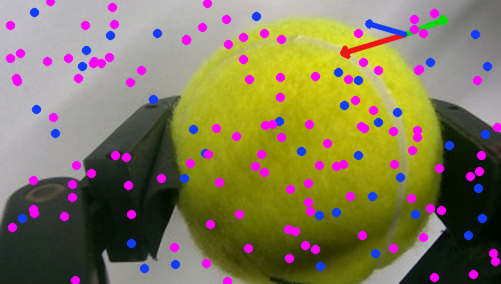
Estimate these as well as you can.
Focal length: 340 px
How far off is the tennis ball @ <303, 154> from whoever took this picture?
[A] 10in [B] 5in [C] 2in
[C]
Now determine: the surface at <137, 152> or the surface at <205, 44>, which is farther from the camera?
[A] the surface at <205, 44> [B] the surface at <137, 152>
[A]
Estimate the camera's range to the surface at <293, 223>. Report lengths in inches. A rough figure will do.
2in
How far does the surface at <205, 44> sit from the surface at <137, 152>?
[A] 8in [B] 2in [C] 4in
[C]
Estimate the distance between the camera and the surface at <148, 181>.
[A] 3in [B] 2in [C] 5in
[A]
